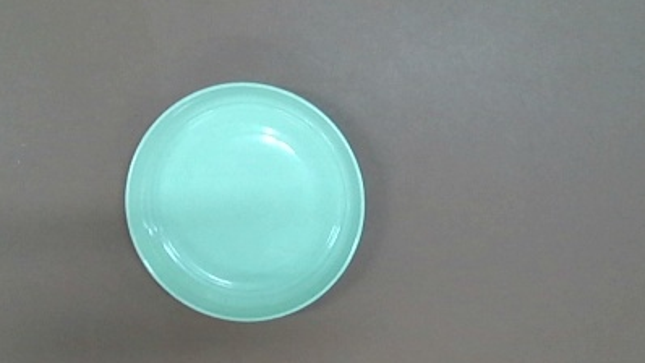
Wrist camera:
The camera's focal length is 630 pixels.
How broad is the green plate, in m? The green plate: about 0.197 metres.
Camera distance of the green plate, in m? I'd estimate 0.535 metres.
